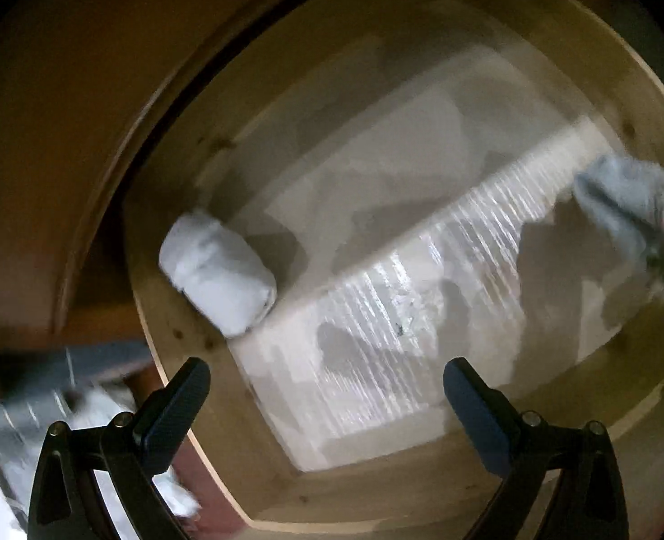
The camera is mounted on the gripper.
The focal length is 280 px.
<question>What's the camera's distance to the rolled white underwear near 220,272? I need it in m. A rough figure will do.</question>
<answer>0.18 meters</answer>
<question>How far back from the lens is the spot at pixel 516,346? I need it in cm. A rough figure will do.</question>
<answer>14 centimeters</answer>
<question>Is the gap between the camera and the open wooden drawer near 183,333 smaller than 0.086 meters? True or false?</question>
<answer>False</answer>
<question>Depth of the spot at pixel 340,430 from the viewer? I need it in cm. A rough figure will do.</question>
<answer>19 centimeters</answer>
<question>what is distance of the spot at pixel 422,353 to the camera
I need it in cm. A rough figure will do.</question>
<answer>17 centimeters</answer>
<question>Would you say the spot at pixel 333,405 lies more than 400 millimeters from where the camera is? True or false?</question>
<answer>False</answer>
